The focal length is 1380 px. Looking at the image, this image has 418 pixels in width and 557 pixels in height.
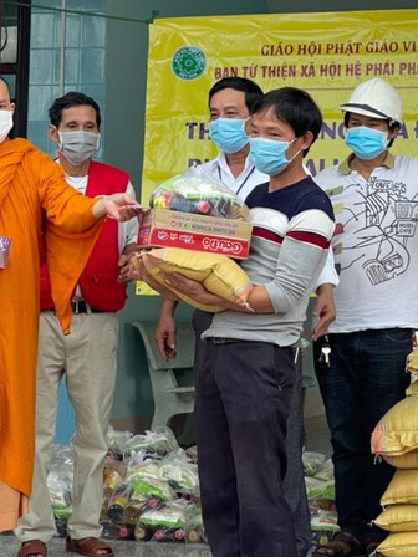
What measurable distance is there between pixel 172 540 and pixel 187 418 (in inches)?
129

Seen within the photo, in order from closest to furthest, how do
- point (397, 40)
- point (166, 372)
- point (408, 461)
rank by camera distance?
point (408, 461) → point (397, 40) → point (166, 372)

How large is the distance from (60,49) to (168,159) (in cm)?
108

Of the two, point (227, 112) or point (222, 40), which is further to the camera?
point (222, 40)

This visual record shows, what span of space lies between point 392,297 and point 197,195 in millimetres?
1168

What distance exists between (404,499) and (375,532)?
20.8 inches

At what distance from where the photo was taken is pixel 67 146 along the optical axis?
15.3ft

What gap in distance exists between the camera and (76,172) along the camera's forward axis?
187 inches

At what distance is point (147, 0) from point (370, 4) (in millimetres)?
2205

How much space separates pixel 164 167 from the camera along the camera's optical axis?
21.4ft

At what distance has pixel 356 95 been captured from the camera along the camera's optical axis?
4.57 meters

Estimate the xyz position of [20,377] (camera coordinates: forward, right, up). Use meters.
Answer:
(4.42, -0.60, -0.31)

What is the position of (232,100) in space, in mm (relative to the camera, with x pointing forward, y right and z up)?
(4525, 75, 587)

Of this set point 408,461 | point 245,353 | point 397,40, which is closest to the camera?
point 245,353

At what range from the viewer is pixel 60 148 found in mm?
4748

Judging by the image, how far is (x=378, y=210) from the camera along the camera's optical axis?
468 cm

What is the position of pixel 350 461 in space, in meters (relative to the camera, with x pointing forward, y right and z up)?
(4.75, 0.48, -0.62)

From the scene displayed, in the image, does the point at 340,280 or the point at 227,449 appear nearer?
the point at 227,449

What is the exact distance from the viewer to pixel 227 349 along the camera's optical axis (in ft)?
12.1

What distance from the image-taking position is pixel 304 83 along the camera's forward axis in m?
6.34

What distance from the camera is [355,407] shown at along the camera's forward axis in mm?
4764

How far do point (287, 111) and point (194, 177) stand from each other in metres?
0.33

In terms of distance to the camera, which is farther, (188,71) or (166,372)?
(166,372)
